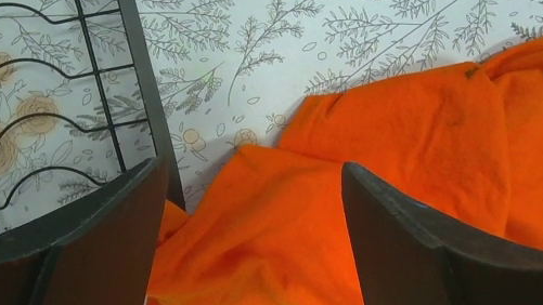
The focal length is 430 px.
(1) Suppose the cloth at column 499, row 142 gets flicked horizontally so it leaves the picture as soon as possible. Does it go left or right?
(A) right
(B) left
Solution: A
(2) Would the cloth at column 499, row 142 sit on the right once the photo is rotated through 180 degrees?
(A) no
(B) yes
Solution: A
